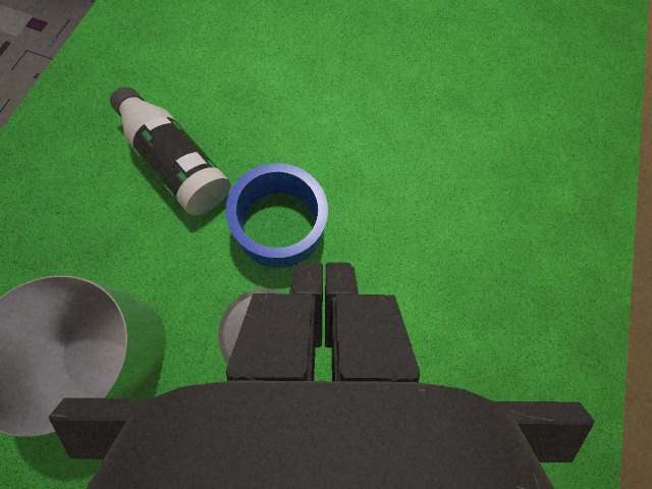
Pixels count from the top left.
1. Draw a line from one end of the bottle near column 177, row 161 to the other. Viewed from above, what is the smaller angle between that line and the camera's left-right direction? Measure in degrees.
48
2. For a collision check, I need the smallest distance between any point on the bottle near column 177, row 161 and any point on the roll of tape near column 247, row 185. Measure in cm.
1.4
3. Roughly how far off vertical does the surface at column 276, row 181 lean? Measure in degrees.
0
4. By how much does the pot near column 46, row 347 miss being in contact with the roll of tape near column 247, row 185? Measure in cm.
9.5
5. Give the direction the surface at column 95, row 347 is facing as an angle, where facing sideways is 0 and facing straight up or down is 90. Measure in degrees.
90
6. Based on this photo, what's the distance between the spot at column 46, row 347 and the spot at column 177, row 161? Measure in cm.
19.7
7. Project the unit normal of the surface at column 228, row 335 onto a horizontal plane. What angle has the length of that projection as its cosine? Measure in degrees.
87
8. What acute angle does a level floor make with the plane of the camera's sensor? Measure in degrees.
16
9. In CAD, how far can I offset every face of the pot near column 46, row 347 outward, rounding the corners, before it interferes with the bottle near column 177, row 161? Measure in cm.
9.0
